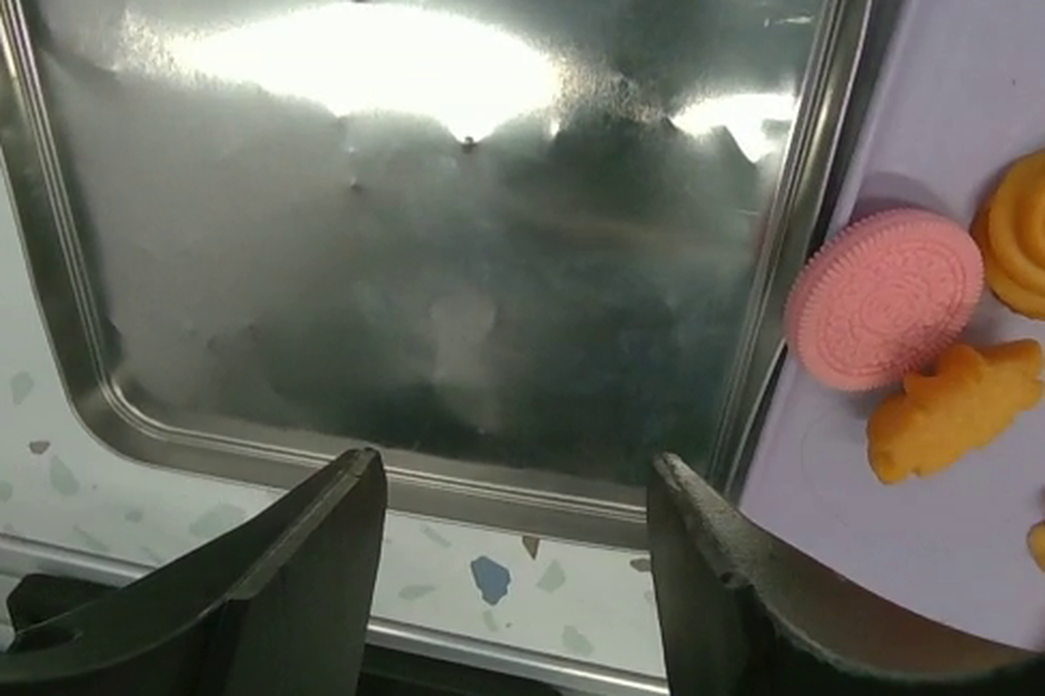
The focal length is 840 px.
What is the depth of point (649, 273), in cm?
20.1
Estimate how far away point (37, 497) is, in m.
0.274
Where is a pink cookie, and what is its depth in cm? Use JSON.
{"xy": [889, 292], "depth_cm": 17.8}
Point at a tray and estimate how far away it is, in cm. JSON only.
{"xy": [418, 131], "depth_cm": 18.9}
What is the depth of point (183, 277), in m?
0.220
